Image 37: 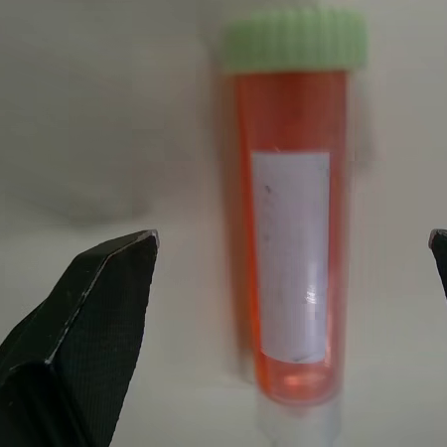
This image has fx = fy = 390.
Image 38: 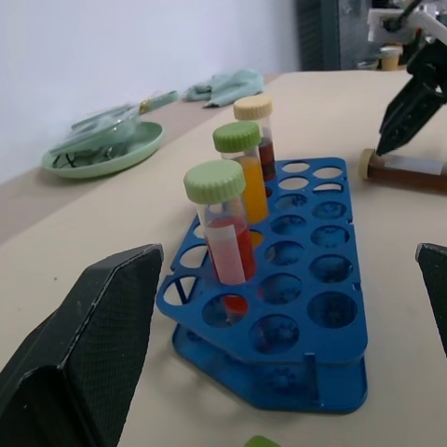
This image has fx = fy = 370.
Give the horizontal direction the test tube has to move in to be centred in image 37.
left
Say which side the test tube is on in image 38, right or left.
right
